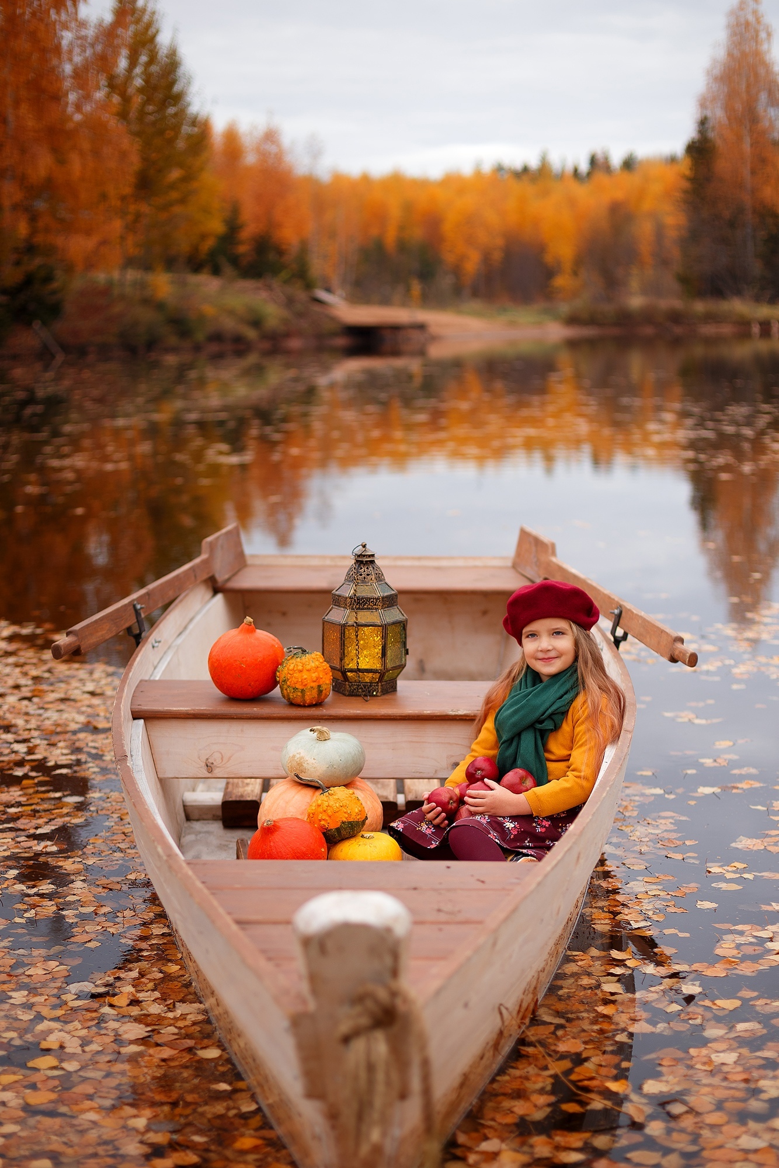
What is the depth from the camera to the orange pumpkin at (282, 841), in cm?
330.3
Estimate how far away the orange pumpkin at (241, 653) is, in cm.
404.7
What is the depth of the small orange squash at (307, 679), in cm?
398.6
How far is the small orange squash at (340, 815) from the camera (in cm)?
347.5
